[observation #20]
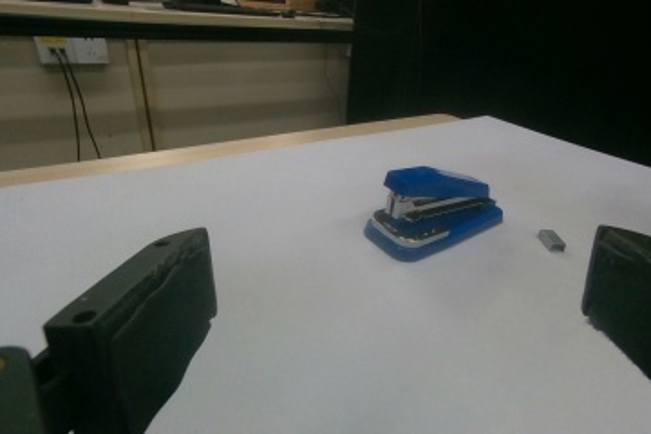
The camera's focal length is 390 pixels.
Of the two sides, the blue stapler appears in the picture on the right.
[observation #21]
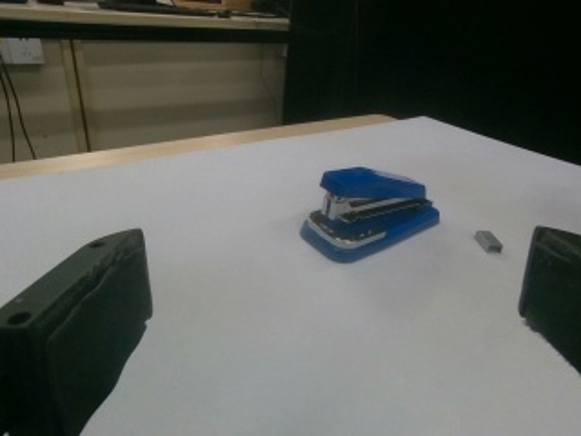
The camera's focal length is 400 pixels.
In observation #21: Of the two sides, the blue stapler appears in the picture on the right.
